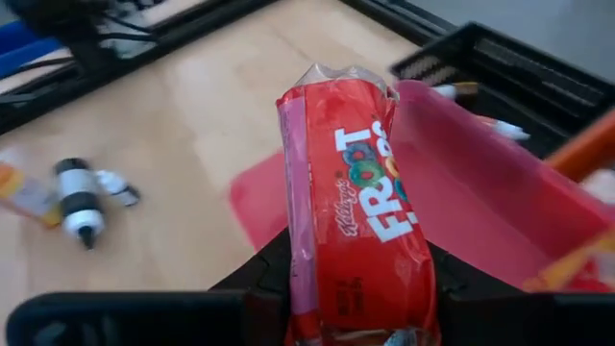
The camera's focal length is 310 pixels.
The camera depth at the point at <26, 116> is four hundred thirty-five millimetres.
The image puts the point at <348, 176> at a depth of sixty-eight millimetres.
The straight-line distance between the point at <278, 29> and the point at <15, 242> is four hundred eighteen millimetres.
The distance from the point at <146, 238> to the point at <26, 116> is three hundred sixteen millimetres.
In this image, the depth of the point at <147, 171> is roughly three hundred forty-seven millimetres.
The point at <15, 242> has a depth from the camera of three hundred twenty-one millimetres.
